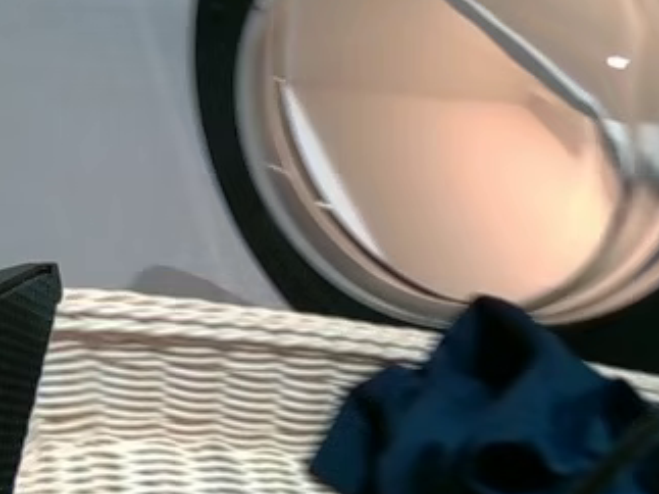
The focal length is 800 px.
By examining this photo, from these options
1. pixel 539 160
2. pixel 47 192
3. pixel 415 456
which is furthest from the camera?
pixel 47 192

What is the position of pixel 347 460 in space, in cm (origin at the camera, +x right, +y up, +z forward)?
(0.8, -9.1, 34.7)

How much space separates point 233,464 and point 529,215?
217 millimetres

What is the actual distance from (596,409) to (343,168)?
0.732ft

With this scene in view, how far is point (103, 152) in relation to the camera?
1087mm

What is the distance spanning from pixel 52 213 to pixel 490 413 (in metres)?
0.755

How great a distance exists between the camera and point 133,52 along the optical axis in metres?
1.332

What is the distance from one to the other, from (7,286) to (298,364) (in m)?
0.254

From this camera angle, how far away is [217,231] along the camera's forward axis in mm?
1030

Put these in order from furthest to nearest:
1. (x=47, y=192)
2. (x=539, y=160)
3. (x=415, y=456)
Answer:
(x=47, y=192) > (x=539, y=160) > (x=415, y=456)

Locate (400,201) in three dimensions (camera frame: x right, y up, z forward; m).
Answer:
(0.044, 0.028, 0.489)

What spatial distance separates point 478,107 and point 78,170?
0.723 metres

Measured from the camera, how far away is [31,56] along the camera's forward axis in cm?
121.5

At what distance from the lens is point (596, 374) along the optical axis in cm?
34.7

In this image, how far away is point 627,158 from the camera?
412 mm

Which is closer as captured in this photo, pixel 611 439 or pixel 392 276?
pixel 611 439

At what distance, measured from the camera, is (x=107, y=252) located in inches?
36.93

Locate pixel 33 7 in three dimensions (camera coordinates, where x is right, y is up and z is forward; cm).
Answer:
(-50.8, 41.3, 134.2)

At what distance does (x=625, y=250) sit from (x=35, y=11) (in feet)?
3.880

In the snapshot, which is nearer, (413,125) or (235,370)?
(235,370)

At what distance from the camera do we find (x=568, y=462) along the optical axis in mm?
320

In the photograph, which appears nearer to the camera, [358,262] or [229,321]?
[229,321]

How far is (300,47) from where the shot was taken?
47.4cm
